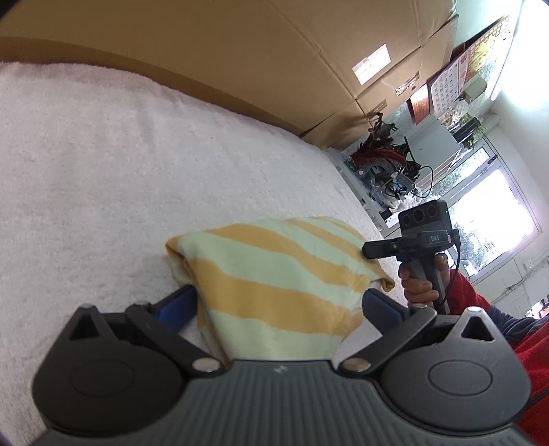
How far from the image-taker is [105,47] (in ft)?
0.522

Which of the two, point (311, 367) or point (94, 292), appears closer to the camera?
point (311, 367)

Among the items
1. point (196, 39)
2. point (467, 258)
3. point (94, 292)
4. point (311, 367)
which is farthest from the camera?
point (467, 258)

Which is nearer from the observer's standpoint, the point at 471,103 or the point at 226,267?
the point at 226,267

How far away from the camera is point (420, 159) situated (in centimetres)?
115.8

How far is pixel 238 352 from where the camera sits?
0.107 metres

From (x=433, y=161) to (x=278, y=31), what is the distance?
117.3 centimetres

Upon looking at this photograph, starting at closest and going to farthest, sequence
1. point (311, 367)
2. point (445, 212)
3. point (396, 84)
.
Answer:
point (311, 367), point (445, 212), point (396, 84)

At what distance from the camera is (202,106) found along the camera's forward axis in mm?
299

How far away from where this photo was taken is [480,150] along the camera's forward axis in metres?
1.814

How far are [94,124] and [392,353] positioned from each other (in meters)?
0.236

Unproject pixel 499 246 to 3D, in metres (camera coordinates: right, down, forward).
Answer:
(2.090, 0.183, 1.806)

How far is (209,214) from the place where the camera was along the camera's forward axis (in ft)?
0.656

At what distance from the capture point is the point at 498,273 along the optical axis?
1737 mm

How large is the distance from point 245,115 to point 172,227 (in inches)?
11.96

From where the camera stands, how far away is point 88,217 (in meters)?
0.117

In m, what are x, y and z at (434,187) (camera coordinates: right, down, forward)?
(1.456, -0.394, 2.132)

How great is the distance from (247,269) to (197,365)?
0.073 m

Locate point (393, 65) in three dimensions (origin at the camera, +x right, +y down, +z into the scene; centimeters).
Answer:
(24.2, -35.9, 44.0)

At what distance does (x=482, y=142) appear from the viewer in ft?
5.844

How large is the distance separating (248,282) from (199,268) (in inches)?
1.03

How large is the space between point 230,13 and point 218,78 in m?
0.103

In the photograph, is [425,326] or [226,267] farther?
[226,267]
